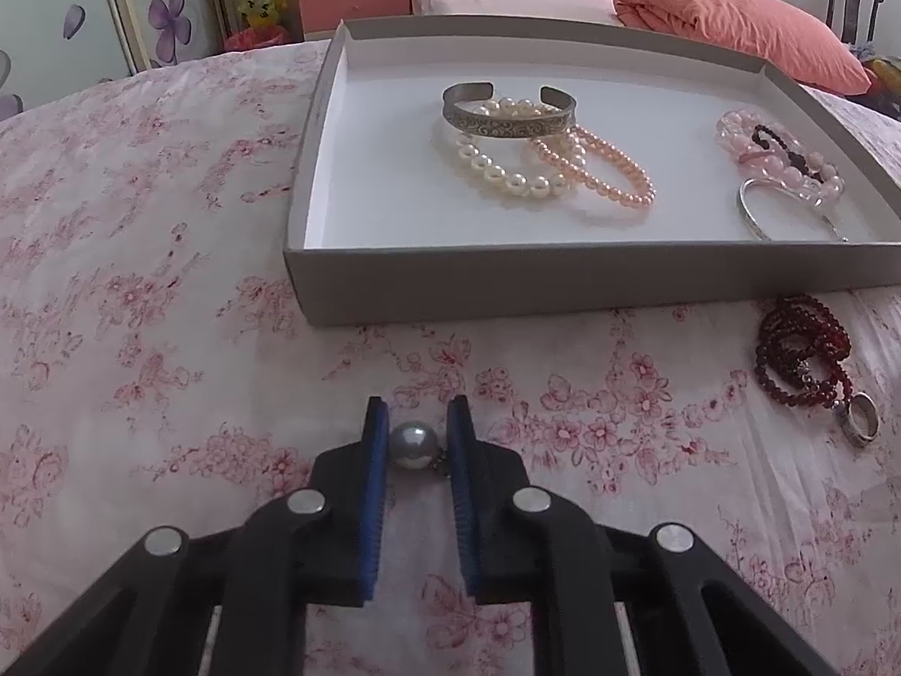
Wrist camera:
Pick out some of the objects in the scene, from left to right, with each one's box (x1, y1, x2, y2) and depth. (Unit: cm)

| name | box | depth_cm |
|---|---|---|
| silver bangle | [443, 83, 575, 139] | 20.1 |
| white pearl bracelet | [456, 132, 570, 200] | 18.6 |
| pink pearl bracelet | [531, 125, 655, 209] | 20.0 |
| dark red bead bracelet | [756, 295, 853, 408] | 13.9 |

